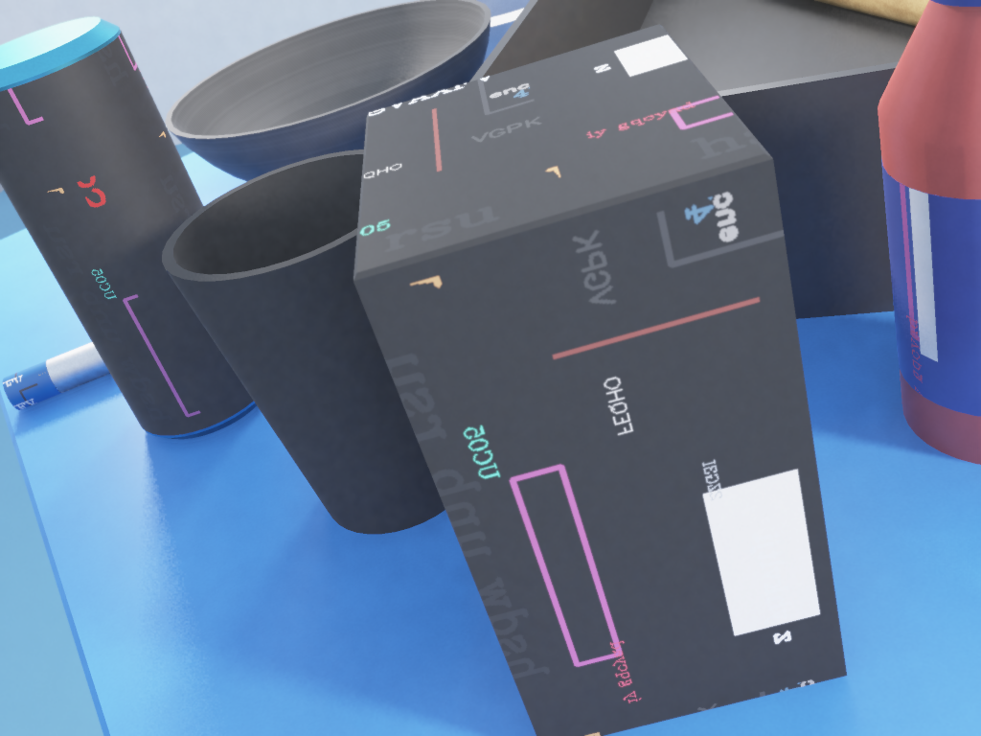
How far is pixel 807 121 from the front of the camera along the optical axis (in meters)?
0.29

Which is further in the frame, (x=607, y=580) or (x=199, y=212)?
(x=199, y=212)

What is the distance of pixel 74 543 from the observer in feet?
1.09

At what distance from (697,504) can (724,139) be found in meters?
0.07

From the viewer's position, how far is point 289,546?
30.1cm

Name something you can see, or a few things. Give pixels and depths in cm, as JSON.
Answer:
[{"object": "battery", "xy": [54, 377], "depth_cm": 41.4}, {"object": "can", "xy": [111, 218], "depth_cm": 31.7}]

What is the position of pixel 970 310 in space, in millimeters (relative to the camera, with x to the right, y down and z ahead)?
(105, -12, 229)

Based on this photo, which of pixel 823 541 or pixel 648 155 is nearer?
pixel 648 155

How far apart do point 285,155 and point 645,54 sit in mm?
297

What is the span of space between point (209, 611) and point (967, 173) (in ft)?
0.71

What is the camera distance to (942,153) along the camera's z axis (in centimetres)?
21.3

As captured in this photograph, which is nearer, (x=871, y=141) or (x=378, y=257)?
(x=378, y=257)

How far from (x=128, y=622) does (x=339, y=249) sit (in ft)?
0.43

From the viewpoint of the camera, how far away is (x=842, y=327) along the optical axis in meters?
0.31

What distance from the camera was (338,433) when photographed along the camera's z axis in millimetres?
269

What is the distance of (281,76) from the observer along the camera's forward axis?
592 millimetres

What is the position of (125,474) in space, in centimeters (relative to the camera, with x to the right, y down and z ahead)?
(-12.5, 3.6, 35.8)

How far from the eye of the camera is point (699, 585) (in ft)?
0.65
